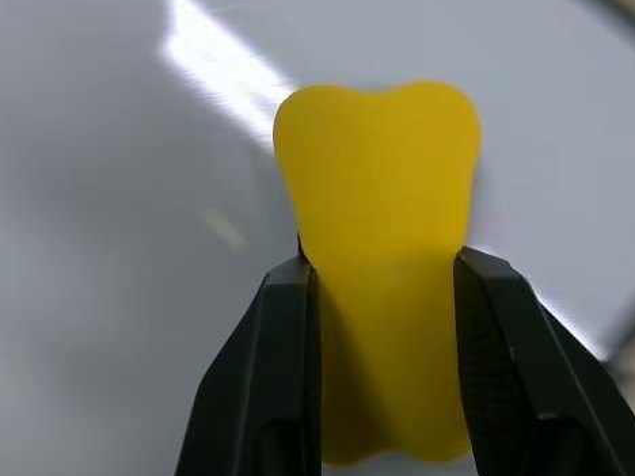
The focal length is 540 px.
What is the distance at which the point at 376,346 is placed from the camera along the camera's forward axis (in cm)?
9.2

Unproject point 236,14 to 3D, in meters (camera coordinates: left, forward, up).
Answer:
(0.017, 0.112, 0.047)

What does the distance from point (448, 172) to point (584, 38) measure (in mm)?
49

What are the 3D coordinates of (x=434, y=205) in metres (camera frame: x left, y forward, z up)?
(-0.021, 0.094, 0.006)

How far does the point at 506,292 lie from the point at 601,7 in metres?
0.076

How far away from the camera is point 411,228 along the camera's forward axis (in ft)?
0.306

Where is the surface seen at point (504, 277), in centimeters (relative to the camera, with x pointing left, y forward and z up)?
(-2.8, 7.8, -0.6)

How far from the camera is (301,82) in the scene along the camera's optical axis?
0.112m

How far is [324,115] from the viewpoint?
0.094 metres

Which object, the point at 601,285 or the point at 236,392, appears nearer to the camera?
the point at 236,392

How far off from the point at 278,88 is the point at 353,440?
0.231 feet

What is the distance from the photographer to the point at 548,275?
11.1cm

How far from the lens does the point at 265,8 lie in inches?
4.41

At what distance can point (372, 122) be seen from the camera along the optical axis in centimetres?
9.4

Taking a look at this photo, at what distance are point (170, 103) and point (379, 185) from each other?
1.94 inches

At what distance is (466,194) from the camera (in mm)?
97

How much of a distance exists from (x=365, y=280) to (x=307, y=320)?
2.1cm

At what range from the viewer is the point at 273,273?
0.289ft

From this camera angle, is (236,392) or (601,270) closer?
(236,392)

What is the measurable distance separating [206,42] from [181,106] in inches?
0.58

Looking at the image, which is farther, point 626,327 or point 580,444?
point 626,327
